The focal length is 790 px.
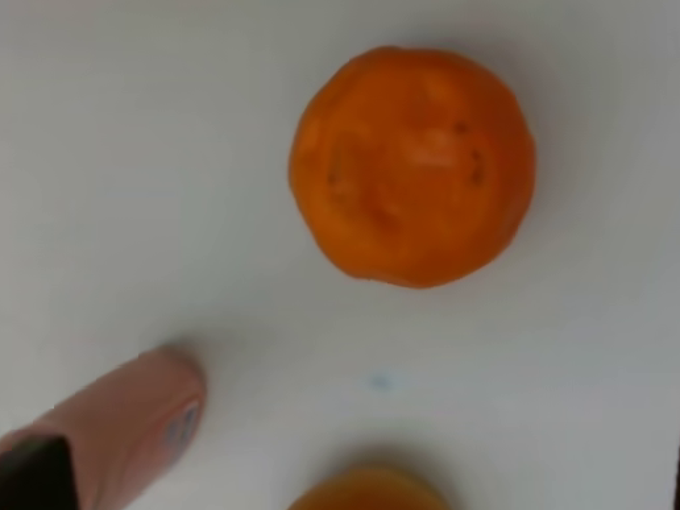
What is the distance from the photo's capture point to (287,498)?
0.30 meters

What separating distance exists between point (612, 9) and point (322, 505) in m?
0.19

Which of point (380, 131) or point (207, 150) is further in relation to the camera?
point (207, 150)

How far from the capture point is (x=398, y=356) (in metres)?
0.28

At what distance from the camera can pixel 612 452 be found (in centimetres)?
27.6

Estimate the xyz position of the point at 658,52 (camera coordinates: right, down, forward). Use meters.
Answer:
(0.105, -0.067, 0.264)

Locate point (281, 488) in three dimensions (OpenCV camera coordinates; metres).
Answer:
(-0.022, 0.087, 0.297)

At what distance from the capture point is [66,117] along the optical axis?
0.30 meters

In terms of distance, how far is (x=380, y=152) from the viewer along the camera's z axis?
22.9 centimetres

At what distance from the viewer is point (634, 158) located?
10.52 inches

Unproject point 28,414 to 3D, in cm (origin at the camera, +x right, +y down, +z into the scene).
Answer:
(-12.1, 6.2, 31.1)

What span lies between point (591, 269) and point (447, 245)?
2.86 inches

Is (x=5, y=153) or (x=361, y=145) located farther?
(x=5, y=153)

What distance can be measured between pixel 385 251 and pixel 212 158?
0.09 meters

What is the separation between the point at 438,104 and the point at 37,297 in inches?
6.83

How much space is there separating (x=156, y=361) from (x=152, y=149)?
0.256 ft

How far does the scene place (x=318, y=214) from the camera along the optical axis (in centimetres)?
23.6

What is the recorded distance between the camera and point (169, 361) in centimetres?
29.3

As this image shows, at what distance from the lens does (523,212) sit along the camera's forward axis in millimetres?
243

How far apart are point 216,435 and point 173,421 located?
2.9 cm
